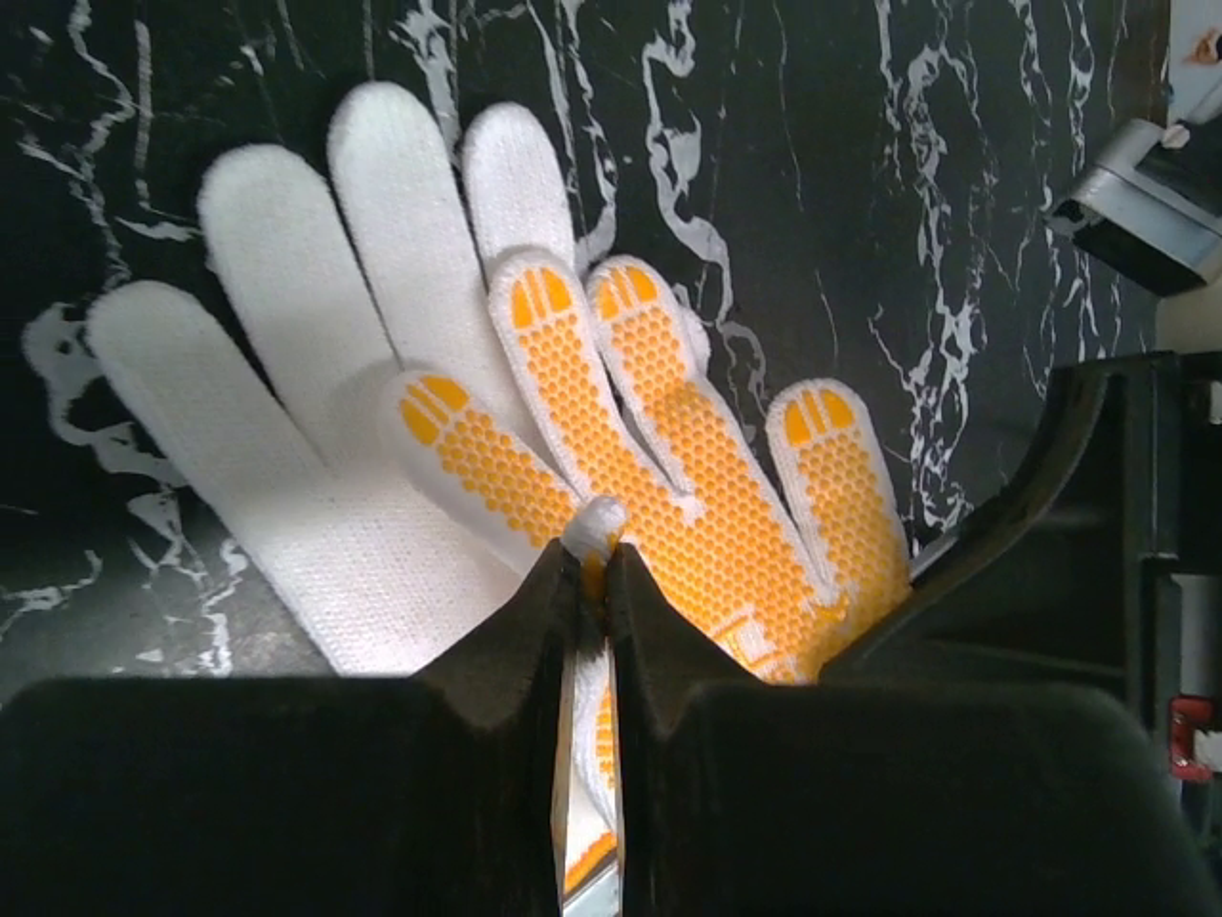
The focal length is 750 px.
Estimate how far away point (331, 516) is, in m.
0.18
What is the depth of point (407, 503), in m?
0.19
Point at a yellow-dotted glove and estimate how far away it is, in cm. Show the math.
Pixel: (778, 591)
Edges: (513, 375), (893, 607)
Span in the image = √((893 − 513)² + (607 − 375)²) = 445 px
True span ≈ 13.1 cm
Distance = focal length × true span / span in the image = 750 × 13.1 / 445 = 22.1 cm
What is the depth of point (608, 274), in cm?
21.5
